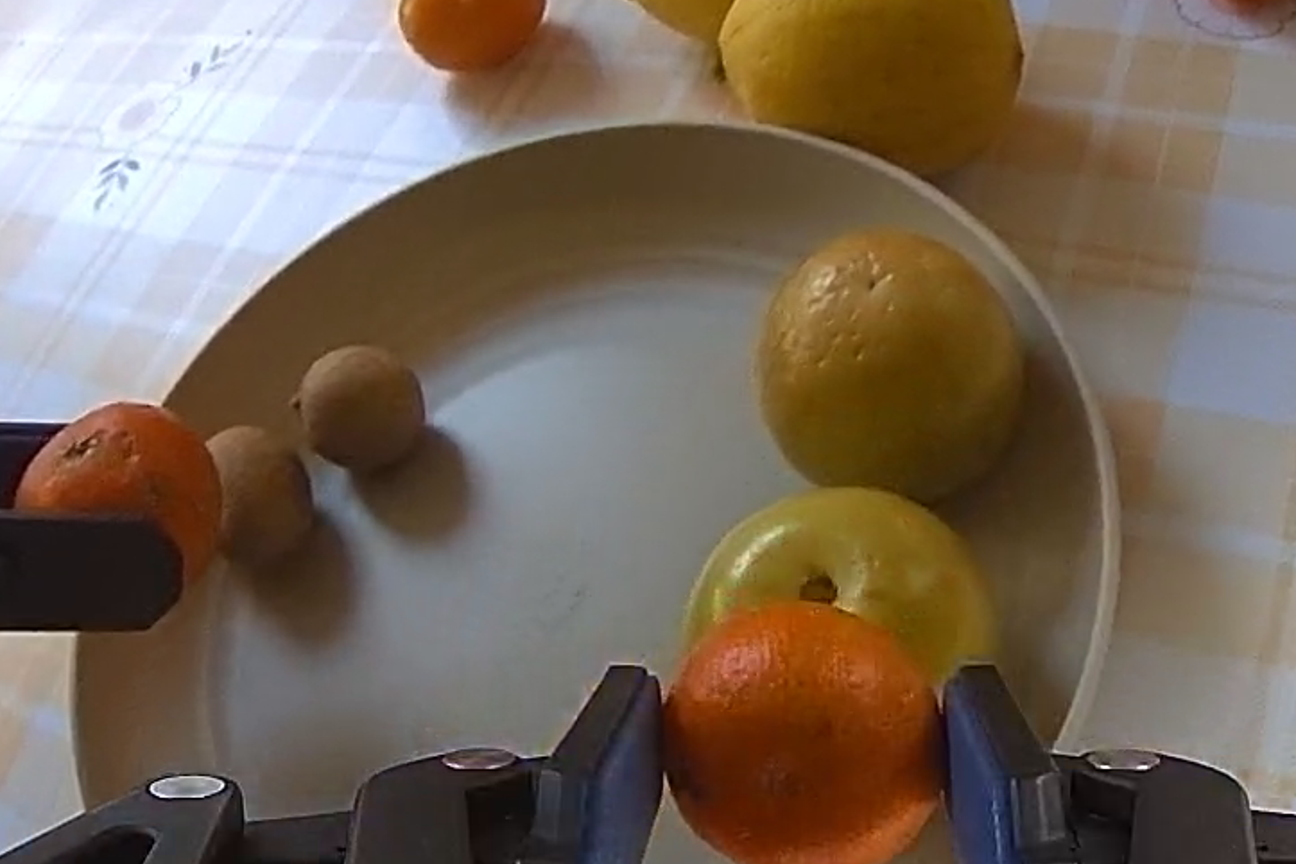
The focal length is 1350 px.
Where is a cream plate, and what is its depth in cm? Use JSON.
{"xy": [570, 287], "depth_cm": 28.7}
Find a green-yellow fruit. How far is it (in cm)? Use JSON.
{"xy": [888, 359], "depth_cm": 21.9}
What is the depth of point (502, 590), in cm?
25.0
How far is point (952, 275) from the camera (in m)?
0.222
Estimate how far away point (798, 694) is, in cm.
12.9
